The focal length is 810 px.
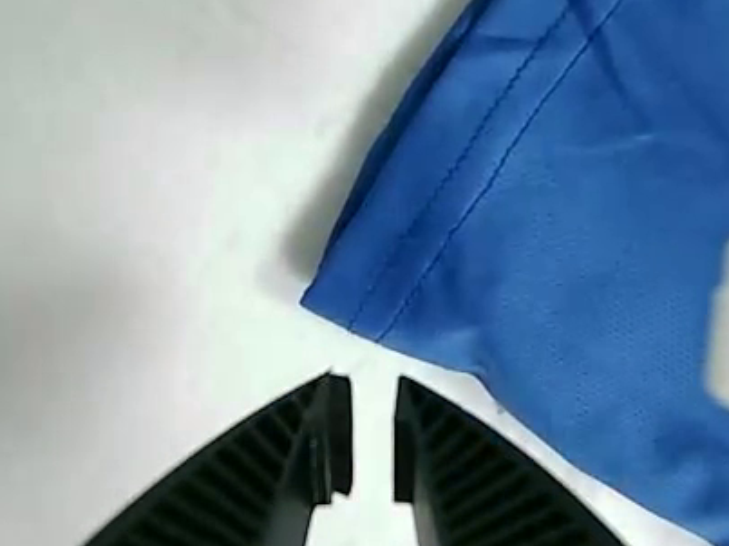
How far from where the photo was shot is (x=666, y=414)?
17.4cm

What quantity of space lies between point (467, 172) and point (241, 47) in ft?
0.176

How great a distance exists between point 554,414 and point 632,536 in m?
0.047

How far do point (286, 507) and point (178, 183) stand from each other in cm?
9.2

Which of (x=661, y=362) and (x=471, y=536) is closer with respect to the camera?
(x=471, y=536)

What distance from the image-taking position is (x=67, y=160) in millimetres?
177

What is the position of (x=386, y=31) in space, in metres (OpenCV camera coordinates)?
(0.004, -0.049, 0.168)

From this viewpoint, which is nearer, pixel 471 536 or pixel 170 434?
pixel 471 536

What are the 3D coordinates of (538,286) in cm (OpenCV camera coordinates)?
(3.5, 0.3, 16.5)

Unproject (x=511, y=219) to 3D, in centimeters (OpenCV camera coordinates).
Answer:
(2.9, -1.1, 16.2)

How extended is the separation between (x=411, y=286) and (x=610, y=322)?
0.043 meters

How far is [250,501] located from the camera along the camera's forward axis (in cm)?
10.1

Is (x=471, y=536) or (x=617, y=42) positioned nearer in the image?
(x=471, y=536)

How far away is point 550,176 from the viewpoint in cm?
16.2

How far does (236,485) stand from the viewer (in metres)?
0.104

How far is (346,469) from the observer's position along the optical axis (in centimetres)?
12.7

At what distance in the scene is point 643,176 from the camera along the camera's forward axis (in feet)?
0.534

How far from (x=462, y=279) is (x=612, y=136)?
0.041 m

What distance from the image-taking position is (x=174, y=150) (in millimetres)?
175

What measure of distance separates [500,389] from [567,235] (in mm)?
35

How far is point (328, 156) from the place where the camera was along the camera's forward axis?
0.175 meters
